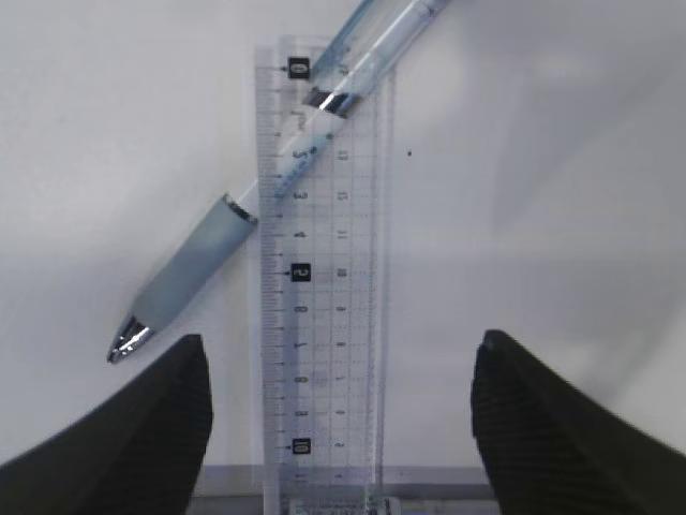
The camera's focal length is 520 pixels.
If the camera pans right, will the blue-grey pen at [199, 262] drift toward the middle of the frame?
no
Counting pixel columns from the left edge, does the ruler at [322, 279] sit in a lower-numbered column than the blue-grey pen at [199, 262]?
no
